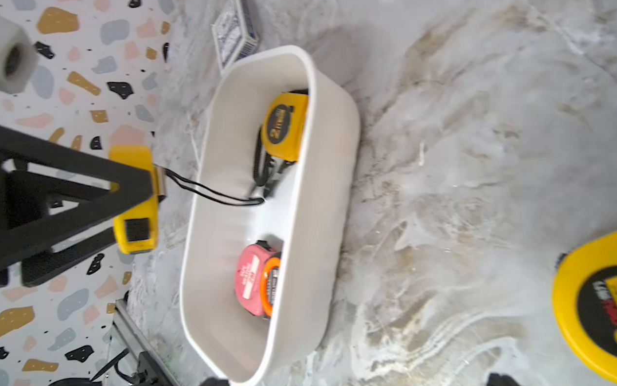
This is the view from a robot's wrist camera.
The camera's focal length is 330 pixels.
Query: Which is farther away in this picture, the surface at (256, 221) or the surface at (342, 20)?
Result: The surface at (256, 221)
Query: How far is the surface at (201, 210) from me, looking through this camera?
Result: 34.8 centimetres
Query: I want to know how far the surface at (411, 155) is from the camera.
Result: 23.3 centimetres
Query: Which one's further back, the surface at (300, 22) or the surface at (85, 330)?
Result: The surface at (85, 330)
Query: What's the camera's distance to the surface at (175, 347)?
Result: 50.5 centimetres
